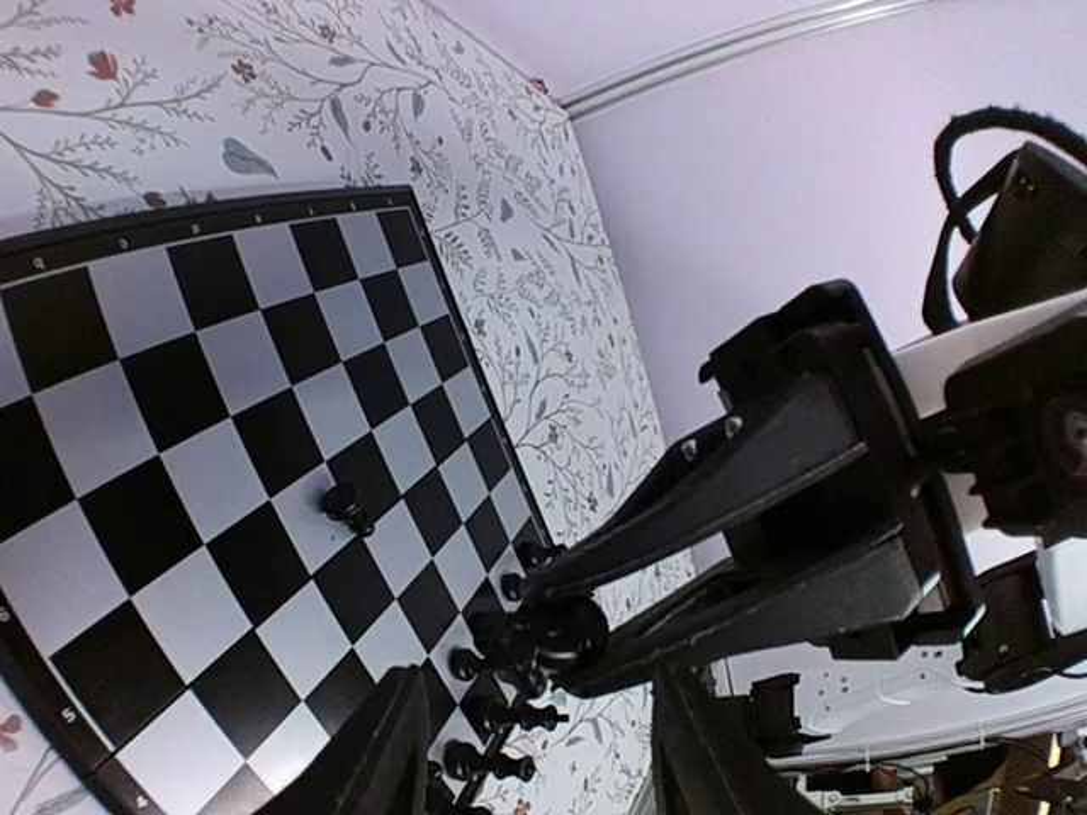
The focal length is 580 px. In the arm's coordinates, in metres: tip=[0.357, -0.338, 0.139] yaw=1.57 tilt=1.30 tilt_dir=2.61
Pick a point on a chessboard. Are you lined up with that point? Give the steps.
Chessboard: at (213, 364)
Where the gripper would land if it went straight down: (200, 666)
Gap right in the picture ≈ -0.020 m (measured in the arm's xy plane; from this camera angle, the point appears right of the landing spot)
Gap up in the picture ≈ 0.097 m
Picture right, in the arm's axes = (cos(yaw), sin(yaw)) = (cos(1.57), sin(1.57)) = (0.001, 1.000)
Picture up, in the arm's axes = (-sin(yaw), cos(yaw)) = (-1.000, 0.001)
Move = gap right × picture right + gap up × picture up = -0.020 × (0.001, 1.000) + 0.097 × (-1.000, 0.001) = (-0.097, -0.020) m
New position = tip + move = (0.357, -0.338) + (-0.097, -0.020) = (0.260, -0.358) m
Length of the move = √((-0.097)² + (-0.020)²) = 0.099 m
Lined up (within 0.02 m)? 0.099 ≥ 0.02, so no
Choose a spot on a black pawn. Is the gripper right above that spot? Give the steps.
Black pawn: at (466, 763)
Where the gripper would land if it went straight down: (200, 666)
Gap right in the picture ≈ 0.128 m
Gap up in the picture ≈ -0.028 m
Picture right, in the arm's axes = (cos(yaw), sin(yaw)) = (cos(1.57), sin(1.57)) = (0.001, 1.000)
Picture up, in the arm's axes = (-sin(yaw), cos(yaw)) = (-1.000, 0.001)
Move = gap right × picture right + gap up × picture up = 0.128 × (0.001, 1.000) + (-0.028) × (-1.000, 0.001) = (0.028, 0.128) m
New position = tip + move = (0.357, -0.338) + (0.028, 0.128) = (0.385, -0.210) m
Length of the move = √(0.028² + 0.128²) = 0.131 m
Lined up (within 0.02 m)? 0.131 ≥ 0.02, so no
